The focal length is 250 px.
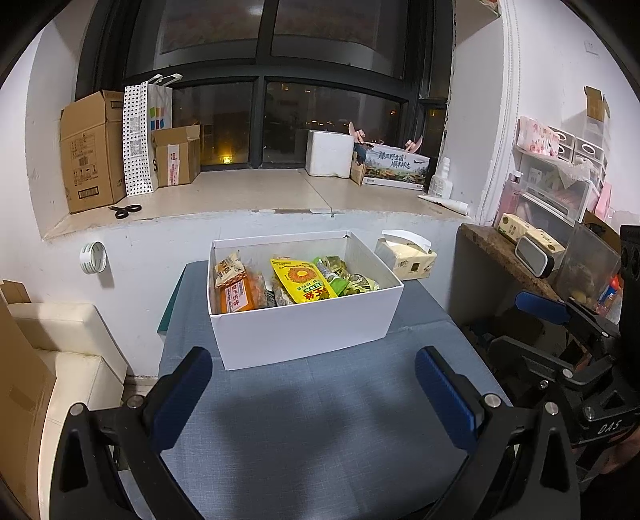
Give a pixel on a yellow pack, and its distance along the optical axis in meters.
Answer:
(304, 284), 0.392 meters

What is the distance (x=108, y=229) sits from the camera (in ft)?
1.493

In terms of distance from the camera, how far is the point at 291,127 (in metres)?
0.926

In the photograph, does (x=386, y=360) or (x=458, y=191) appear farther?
(x=458, y=191)

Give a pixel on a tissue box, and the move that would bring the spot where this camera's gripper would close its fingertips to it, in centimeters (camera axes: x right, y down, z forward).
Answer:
[408, 260], offset (21.9, -7.4, 41.9)

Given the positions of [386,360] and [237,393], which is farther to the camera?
[386,360]

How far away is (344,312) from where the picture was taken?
0.345 metres

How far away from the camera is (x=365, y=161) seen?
0.826m

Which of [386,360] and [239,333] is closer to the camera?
[239,333]

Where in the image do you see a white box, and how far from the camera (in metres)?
[304, 328], 0.337 metres

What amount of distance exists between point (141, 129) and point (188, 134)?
28.9 centimetres

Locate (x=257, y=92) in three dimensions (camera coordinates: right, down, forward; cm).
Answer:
(-23.7, -75.5, 77.7)

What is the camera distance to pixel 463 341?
0.429 m

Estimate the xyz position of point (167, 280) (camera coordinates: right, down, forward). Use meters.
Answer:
(-0.406, 0.009, 0.585)

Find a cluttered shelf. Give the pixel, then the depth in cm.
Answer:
[520, 256], 53.2 cm

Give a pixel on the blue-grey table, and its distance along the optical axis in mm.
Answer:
(320, 420), 293 mm

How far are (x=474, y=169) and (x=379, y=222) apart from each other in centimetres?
46.0

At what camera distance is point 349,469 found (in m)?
0.236

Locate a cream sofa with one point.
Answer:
(60, 360)

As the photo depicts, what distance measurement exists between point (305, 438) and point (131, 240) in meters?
0.593

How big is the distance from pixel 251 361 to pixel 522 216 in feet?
3.306

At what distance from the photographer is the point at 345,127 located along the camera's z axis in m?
0.968

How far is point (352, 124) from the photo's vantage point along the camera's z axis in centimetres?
96.3
